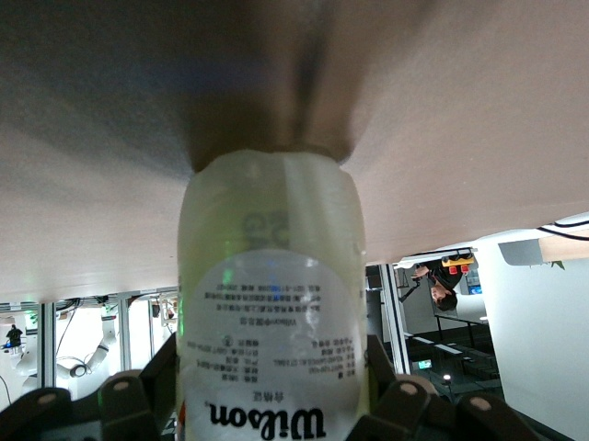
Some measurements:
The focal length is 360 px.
Along the viewing direction, how far away is the surface at [439, 64]?
1. 1.8 cm 2. 16.9 cm 3. 3.7 cm 4. 8.0 cm
4

What's the depth of the surface at [261, 354] in this frame?
1. 20.3 cm 2. 40.4 cm 3. 5.1 cm 4. 10.2 cm
4

Pick the nearer of the surface at [294, 249] and the surface at [104, 81].
1. the surface at [294, 249] 2. the surface at [104, 81]
2

Could you estimate how far the surface at [222, 266] is from the camera?
1. 15.4 cm 2. 10.8 cm
2

